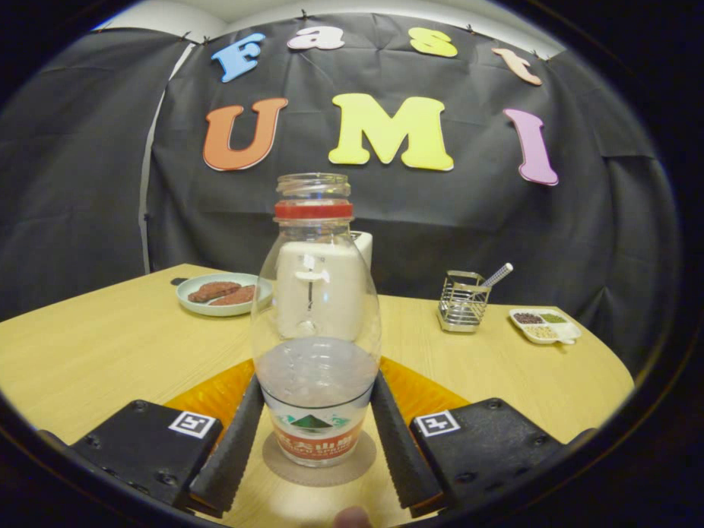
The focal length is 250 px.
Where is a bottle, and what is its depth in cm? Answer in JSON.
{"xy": [317, 324], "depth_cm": 9.3}
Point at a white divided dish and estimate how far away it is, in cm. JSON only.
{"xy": [245, 279], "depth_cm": 53.0}
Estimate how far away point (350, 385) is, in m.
0.096
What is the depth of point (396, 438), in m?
0.065
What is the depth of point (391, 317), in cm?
38.5
